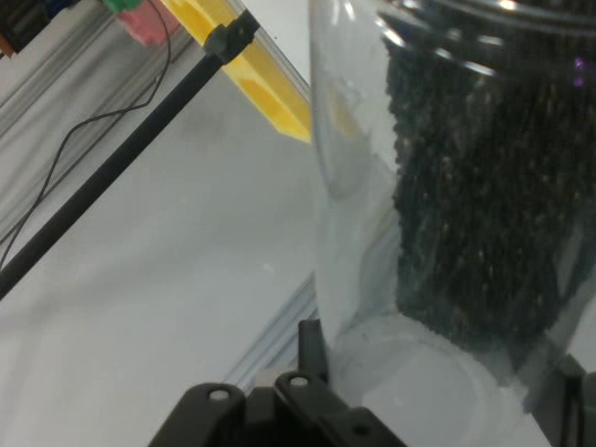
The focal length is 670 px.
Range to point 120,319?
129.8 centimetres.

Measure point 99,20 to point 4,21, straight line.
65.9 centimetres.

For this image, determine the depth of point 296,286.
109.8 centimetres.

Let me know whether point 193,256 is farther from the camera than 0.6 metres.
Yes.

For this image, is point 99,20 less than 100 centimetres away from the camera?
No.

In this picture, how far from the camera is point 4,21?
227.8 centimetres.

